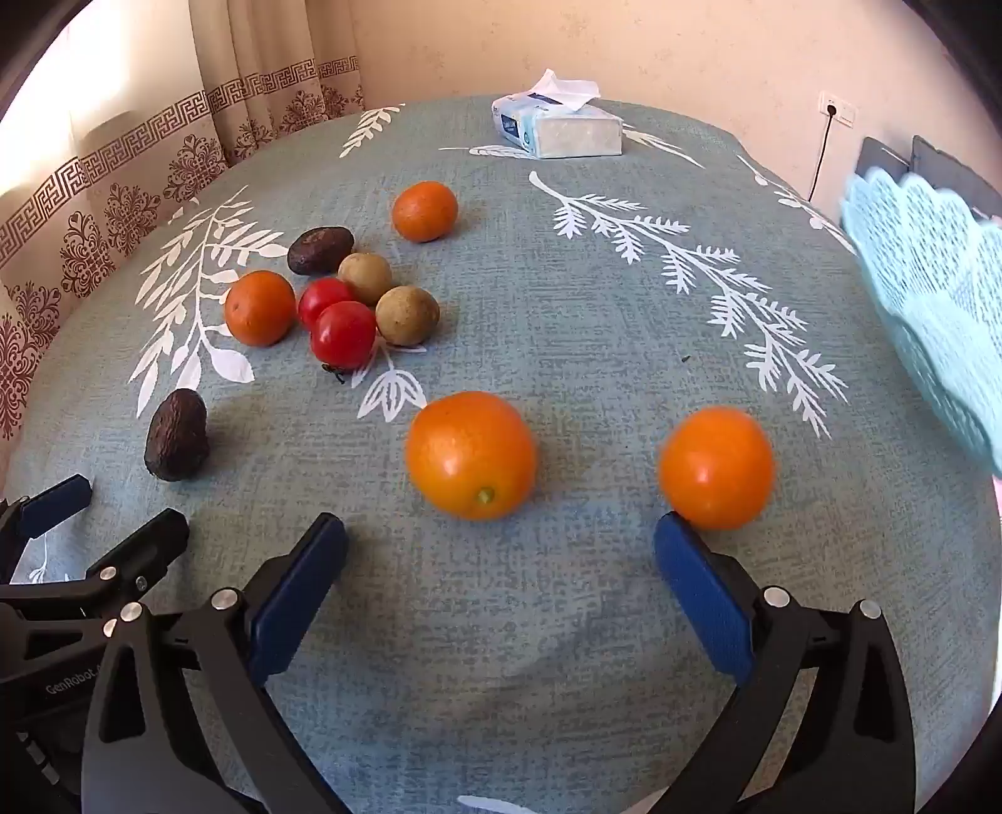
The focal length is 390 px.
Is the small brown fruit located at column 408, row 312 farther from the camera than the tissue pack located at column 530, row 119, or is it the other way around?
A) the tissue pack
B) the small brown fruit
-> A
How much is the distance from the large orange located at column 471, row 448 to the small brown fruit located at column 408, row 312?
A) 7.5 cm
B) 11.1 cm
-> A
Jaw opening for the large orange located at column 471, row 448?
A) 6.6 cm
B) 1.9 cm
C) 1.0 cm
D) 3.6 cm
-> D
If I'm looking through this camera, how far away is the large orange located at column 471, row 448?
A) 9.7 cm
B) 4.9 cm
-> A
